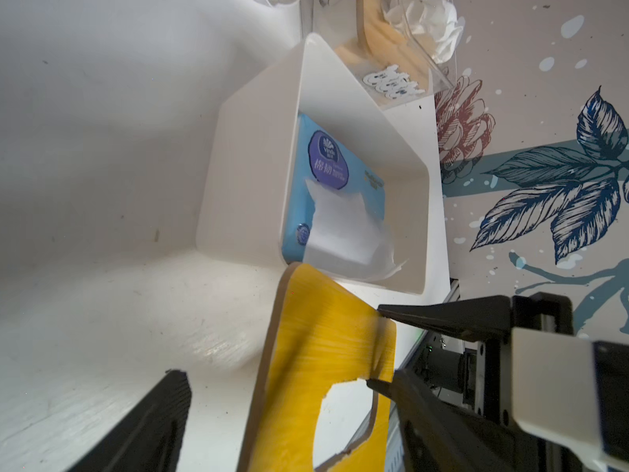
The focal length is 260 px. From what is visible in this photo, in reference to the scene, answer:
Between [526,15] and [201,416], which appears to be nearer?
[201,416]

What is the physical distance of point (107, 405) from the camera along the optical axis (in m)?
0.146

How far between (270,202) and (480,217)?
736 mm

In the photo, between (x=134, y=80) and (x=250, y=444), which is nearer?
(x=250, y=444)

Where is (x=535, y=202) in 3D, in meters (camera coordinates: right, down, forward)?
(0.500, -0.073, 0.650)

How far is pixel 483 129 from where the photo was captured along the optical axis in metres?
0.676

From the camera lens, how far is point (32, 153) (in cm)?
12.1

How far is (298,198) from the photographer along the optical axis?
6.61 inches

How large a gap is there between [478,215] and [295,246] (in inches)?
27.90

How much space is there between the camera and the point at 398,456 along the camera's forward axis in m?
0.400

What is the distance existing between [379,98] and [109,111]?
0.310 m

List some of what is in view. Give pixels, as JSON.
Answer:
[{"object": "open white tissue box", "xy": [245, 164]}]

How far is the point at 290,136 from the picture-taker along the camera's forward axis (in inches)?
5.33

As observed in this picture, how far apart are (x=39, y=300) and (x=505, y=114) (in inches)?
32.73

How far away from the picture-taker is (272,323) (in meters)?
0.091

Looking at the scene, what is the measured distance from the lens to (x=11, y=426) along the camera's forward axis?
0.116 m

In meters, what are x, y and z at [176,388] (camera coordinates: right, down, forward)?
(-0.044, 0.046, 0.082)

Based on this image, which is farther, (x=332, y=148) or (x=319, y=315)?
(x=332, y=148)
